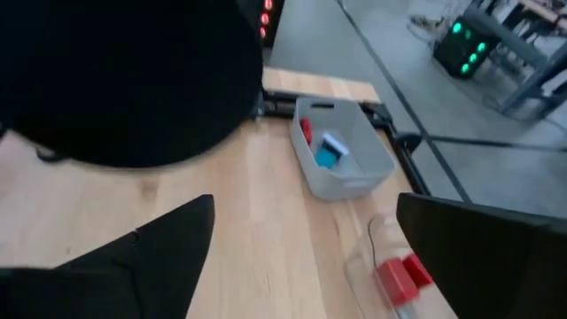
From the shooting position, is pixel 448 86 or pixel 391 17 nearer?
pixel 448 86

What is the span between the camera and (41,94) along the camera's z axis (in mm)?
43

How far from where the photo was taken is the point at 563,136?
2812 millimetres

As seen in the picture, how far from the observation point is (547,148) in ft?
8.45

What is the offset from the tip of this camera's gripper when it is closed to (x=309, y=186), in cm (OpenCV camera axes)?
(3.8, 3.1, 40.8)

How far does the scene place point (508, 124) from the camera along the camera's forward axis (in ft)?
8.88

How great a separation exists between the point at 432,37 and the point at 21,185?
4.44 m

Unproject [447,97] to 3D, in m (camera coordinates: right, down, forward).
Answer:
(1.605, -0.599, 2.774)

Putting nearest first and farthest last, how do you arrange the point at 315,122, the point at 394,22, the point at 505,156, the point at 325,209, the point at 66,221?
the point at 66,221 < the point at 325,209 < the point at 315,122 < the point at 505,156 < the point at 394,22

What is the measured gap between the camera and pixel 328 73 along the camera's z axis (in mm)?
2554

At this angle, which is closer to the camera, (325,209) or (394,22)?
(325,209)

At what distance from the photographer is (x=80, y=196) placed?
408 mm

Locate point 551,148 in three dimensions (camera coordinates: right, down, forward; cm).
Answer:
(245.0, -9.4, 259.6)

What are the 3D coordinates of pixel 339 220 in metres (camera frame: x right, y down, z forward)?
(0.098, 0.105, 0.493)

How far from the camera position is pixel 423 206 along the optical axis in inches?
3.57

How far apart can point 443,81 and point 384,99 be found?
0.99 meters

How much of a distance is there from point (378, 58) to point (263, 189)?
2.89 meters

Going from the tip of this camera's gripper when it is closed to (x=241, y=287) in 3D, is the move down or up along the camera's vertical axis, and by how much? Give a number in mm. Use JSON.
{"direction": "down", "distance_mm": 153}

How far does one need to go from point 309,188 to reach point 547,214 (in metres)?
2.33

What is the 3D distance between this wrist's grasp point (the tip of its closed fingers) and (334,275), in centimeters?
35.8

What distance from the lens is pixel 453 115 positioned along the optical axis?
100.77 inches

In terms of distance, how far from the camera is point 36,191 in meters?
0.40

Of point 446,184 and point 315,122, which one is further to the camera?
point 446,184

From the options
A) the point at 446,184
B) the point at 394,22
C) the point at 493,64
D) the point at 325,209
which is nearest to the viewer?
the point at 325,209

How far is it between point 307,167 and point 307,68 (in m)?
2.16

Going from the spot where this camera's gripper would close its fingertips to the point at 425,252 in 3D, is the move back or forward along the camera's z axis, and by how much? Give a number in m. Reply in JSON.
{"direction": "back", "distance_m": 0.018}

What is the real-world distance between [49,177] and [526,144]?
3.29m
